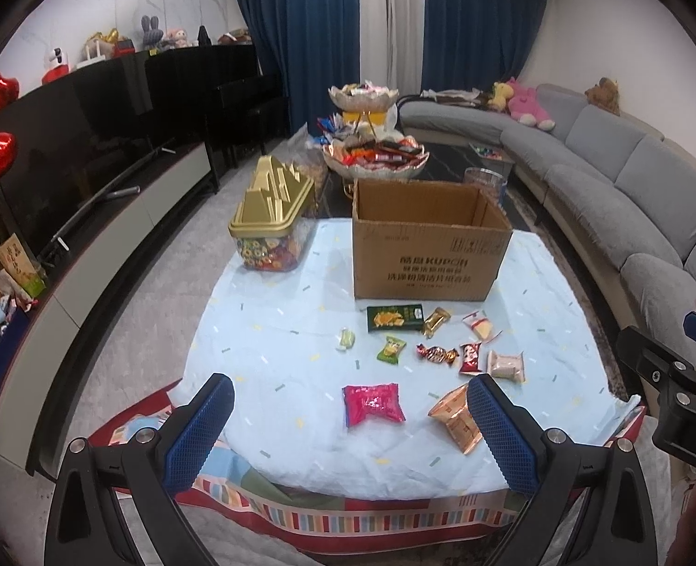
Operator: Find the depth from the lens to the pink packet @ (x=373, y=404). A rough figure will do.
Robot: 32 cm.
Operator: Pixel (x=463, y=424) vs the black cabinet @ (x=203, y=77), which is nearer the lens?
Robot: Pixel (x=463, y=424).
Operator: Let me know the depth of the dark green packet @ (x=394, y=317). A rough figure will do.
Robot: 43 cm.
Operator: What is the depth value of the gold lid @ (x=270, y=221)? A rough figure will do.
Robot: 46 cm.
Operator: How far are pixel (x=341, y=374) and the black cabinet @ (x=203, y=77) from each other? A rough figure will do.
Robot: 221 cm.
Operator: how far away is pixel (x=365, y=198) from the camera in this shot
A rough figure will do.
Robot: 49 cm.
